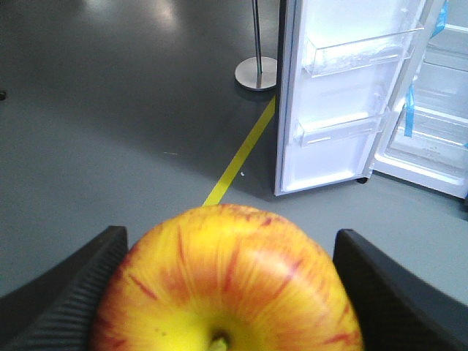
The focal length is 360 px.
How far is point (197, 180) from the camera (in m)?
1.547
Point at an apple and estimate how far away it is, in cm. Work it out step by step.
Location: (223, 277)
Opposite edges: (111, 277), (338, 277)
Apparent size = 338 - 111 = 227 px
Real size: about 5.9 cm
Depth = focal length * real size / apparent size = 360 * 5.9 / 227 = 9.4 cm
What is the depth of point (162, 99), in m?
1.908
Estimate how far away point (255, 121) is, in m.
1.745
